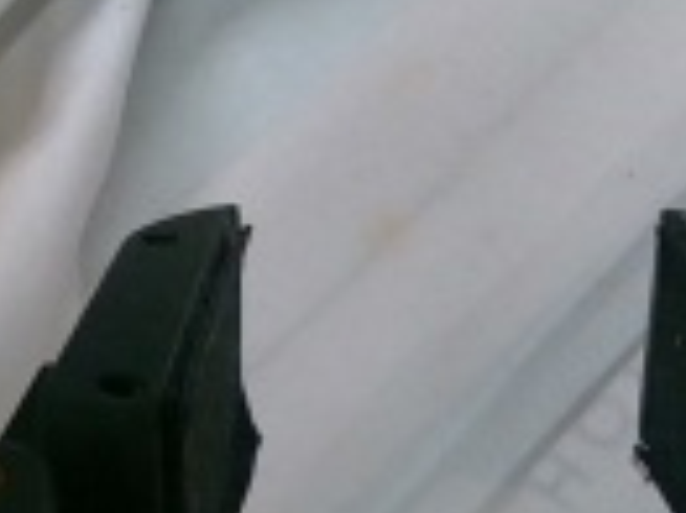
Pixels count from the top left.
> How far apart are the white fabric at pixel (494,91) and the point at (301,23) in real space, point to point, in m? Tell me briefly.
About 0.04 metres apart.
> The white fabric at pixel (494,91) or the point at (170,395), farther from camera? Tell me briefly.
The white fabric at pixel (494,91) is further away.
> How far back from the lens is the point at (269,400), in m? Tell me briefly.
It's 0.21 metres away.
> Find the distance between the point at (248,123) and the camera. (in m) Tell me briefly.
Maybe 0.23 metres.
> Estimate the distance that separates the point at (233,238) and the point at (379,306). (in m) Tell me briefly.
It comes to 0.10 metres.
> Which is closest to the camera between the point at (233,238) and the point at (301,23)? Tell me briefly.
Should be the point at (233,238).
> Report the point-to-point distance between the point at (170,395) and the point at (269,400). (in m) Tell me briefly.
About 0.13 metres, straight-line.
